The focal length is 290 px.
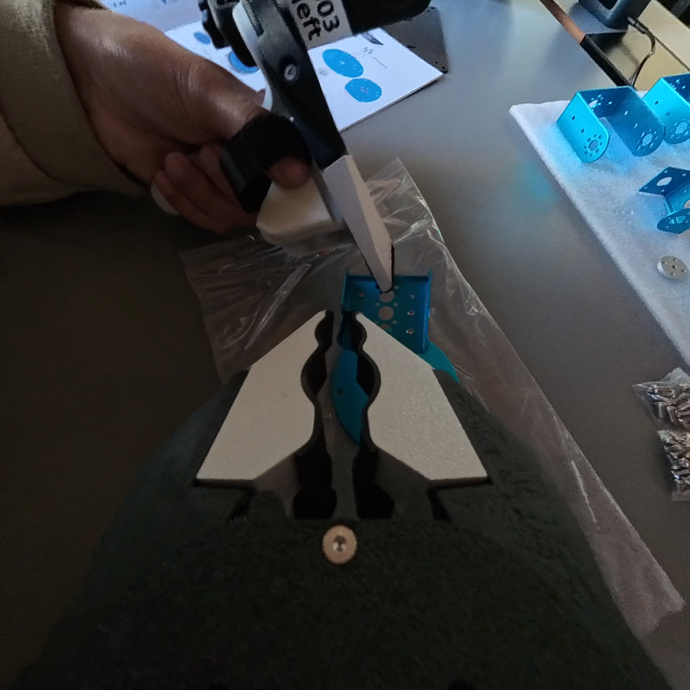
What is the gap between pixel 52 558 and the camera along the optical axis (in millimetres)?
138

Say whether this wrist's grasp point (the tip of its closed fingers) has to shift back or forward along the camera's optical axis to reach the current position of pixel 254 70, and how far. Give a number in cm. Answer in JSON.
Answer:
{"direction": "forward", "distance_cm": 12.4}

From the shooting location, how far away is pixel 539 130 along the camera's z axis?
27.2 cm

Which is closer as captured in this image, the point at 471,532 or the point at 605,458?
the point at 471,532

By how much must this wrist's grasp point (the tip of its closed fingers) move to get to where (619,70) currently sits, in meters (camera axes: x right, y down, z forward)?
(0.313, -0.297, 0.177)

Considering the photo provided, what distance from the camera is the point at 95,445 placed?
0.16m

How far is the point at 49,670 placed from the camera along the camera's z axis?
4.0cm

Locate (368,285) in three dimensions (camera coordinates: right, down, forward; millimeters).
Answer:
(13, -32, 155)

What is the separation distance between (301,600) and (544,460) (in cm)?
17.8

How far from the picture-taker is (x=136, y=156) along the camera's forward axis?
0.17 m

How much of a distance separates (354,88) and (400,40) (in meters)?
0.10

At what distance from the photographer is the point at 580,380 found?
0.620 feet

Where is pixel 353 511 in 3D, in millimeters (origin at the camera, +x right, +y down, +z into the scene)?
(4, 88, 154)

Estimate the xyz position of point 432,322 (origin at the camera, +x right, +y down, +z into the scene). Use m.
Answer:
(0.059, -0.015, 0.196)

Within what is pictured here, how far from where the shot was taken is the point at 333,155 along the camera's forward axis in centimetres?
13.0

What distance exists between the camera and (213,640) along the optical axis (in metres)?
0.04

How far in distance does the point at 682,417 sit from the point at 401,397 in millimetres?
217

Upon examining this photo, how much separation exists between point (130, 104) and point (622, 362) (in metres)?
0.33

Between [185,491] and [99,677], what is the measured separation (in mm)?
27

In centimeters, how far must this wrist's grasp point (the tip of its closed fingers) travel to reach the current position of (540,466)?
14.3

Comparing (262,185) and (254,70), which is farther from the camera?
(254,70)

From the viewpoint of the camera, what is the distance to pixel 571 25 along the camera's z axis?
0.36 m

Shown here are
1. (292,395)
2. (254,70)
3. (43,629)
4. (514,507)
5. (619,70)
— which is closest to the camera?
(514,507)

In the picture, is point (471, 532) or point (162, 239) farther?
point (162, 239)

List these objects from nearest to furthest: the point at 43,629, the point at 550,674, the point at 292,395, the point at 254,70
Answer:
the point at 550,674 → the point at 292,395 → the point at 43,629 → the point at 254,70

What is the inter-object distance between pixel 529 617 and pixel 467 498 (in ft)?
0.07

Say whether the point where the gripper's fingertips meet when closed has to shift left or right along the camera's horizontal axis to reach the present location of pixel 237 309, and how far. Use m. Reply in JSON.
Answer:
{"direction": "left", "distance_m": 0.070}
